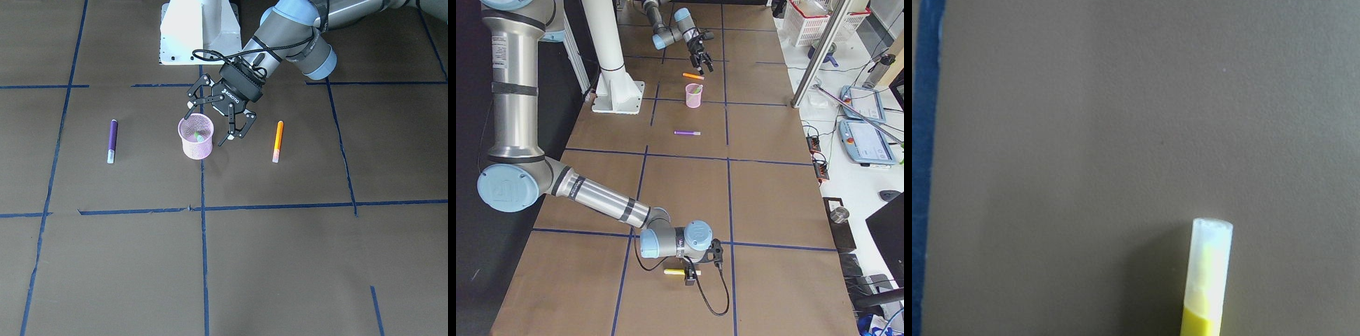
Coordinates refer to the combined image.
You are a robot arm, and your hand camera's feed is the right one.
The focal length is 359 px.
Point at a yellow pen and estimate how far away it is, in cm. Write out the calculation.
Location: (1207, 290)
Edge pixels: (1186, 276), (1226, 281)
Span in pixels = sqrt((1226 - 1186)^2 + (281 - 276)^2) = 40 px
Actual span: about 1.6 cm
Distance = focal length * actual span / span in pixels = 359 * 1.6 / 40 = 14.4 cm
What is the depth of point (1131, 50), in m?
0.142
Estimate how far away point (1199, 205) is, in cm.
14.9
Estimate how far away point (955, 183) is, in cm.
14.6
